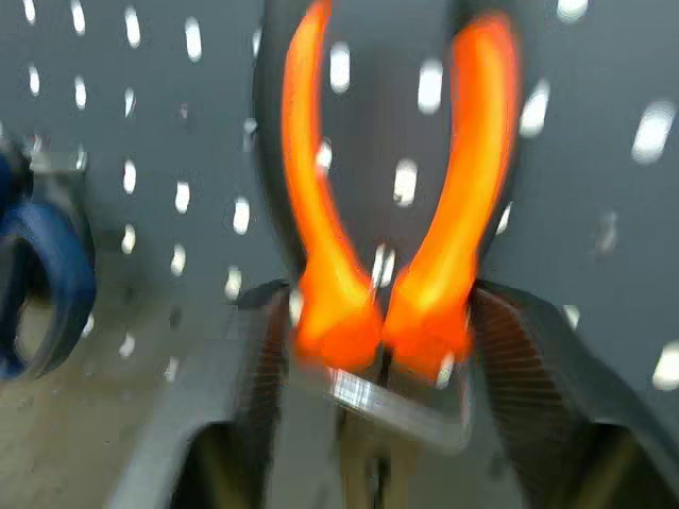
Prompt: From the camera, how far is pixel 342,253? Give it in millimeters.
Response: 92 mm.

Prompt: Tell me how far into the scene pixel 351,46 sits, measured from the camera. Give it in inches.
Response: 4.1 in.

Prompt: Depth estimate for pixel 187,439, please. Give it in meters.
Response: 0.056 m.

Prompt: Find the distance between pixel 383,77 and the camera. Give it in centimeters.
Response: 10.4 cm.

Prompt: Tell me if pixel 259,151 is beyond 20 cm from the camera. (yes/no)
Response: No.

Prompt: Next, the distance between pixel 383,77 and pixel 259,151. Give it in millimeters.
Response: 37 mm.

